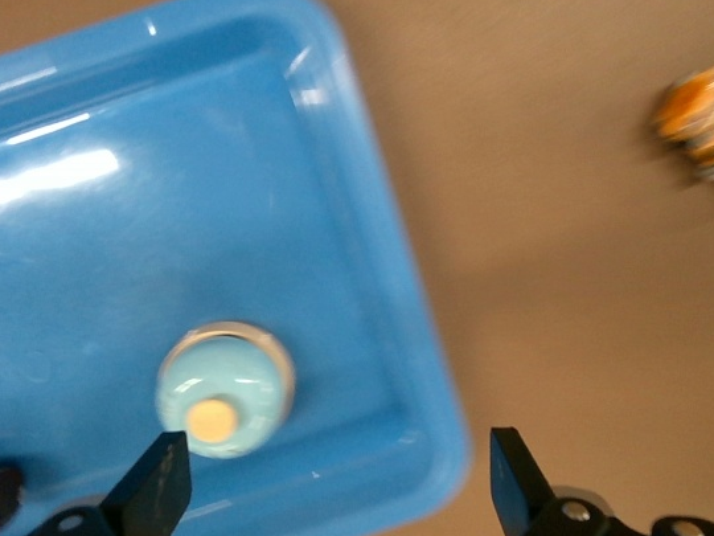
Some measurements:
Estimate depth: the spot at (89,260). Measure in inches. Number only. 10.1
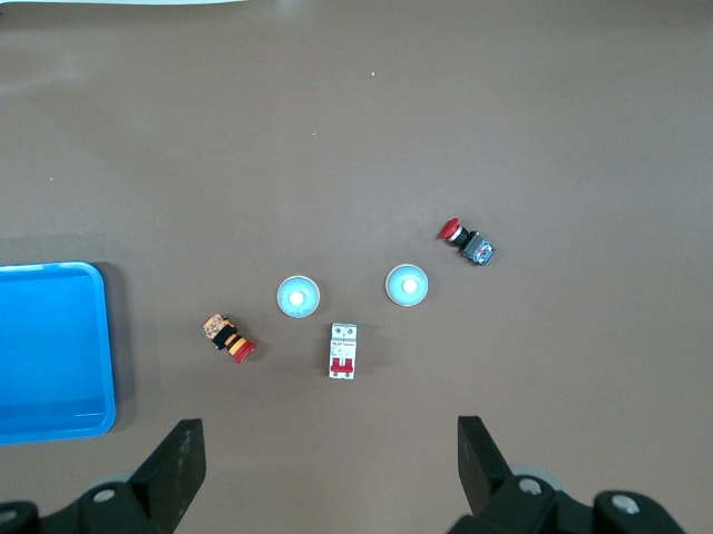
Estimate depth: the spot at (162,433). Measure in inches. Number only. 26.3
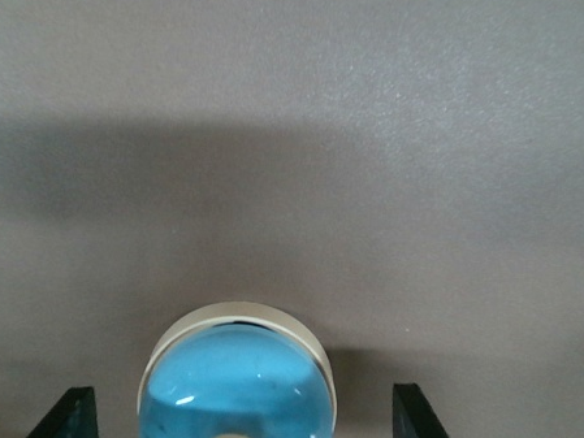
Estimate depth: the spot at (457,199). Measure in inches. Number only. 6.4
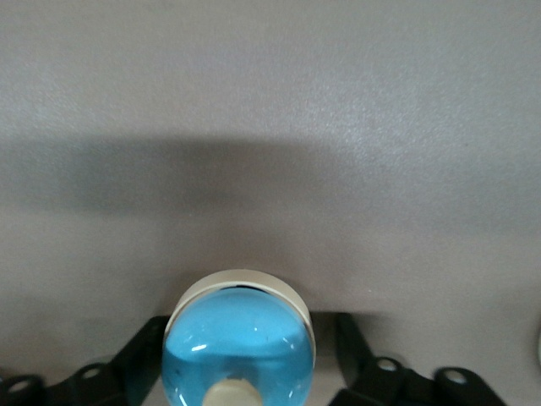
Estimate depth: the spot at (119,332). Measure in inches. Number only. 5.8
